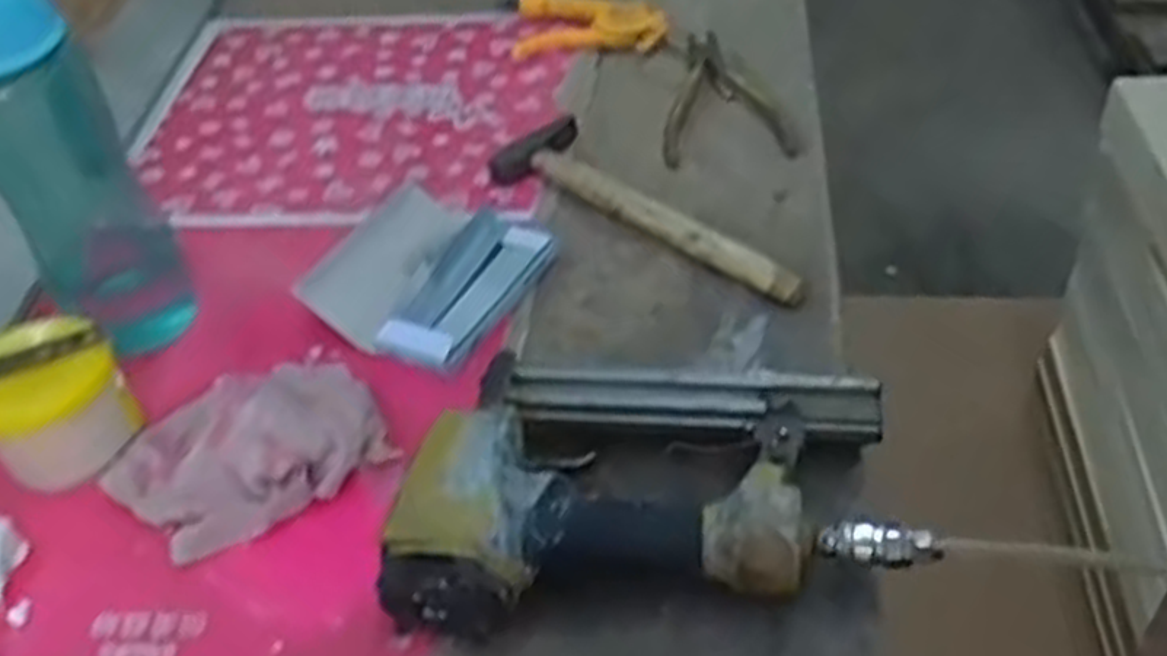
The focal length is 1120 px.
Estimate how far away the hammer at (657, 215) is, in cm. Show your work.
Edge pixels: (495, 153), (804, 283)
Real size parallel to the image plane ~ 22.0 cm
Apparent size = sqrt((804 - 495)**2 + (283 - 153)**2) = 335 px
Depth = focal length * real size / apparent size = 1120 * 22.0 / 335 = 73.6 cm
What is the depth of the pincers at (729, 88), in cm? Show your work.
Edge pixels: (663, 141), (802, 142)
Real size parallel to the image plane ~ 10.2 cm
Apparent size = sqrt((802 - 663)**2 + (142 - 141)**2) = 139 px
Depth = focal length * real size / apparent size = 1120 * 10.2 / 139 = 82.2 cm
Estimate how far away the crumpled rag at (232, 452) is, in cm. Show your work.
Edge pixels: (128, 510), (366, 384)
Real size parallel to the image plane ~ 14.7 cm
Apparent size = sqrt((366 - 128)**2 + (510 - 384)**2) = 269 px
Depth = focal length * real size / apparent size = 1120 * 14.7 / 269 = 61.2 cm
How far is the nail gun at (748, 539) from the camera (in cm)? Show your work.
Edge pixels: (384, 612), (931, 532)
Real size parallel to the image plane ~ 27.5 cm
Apparent size = sqrt((931 - 384)**2 + (612 - 532)**2) = 553 px
Depth = focal length * real size / apparent size = 1120 * 27.5 / 553 = 55.7 cm
